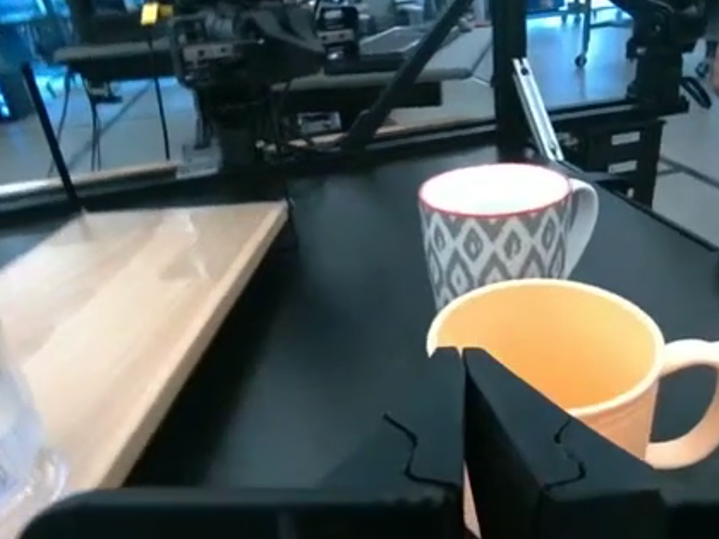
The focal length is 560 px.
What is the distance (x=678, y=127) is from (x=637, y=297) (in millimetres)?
3895

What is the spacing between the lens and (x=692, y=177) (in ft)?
9.201

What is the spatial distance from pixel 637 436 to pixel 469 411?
0.121 m

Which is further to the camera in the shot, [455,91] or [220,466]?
[455,91]

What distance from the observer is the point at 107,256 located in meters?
0.444

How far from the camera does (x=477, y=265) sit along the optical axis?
28.3cm

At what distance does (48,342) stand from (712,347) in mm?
344

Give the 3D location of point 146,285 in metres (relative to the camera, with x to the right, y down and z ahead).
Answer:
(-0.143, 0.011, 0.392)

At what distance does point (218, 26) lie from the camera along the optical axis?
496mm

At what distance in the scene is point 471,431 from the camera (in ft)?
0.278

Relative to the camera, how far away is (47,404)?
285 mm

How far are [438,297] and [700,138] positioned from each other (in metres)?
3.795

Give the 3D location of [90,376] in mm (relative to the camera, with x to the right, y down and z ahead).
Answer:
(-139, 56, 301)

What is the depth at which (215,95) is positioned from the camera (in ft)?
2.174

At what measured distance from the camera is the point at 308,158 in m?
0.738

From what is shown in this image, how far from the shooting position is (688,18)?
71.2cm

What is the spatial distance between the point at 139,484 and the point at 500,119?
628 millimetres

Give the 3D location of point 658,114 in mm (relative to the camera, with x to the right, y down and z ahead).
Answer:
(436, -227, 774)

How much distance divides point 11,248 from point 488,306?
56.5 centimetres

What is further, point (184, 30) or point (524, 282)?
point (184, 30)

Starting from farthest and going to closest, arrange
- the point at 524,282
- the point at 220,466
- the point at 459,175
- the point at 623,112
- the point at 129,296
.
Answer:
1. the point at 623,112
2. the point at 129,296
3. the point at 459,175
4. the point at 220,466
5. the point at 524,282

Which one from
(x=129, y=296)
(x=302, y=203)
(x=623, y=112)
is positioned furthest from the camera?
(x=623, y=112)

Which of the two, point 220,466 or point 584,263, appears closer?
point 220,466
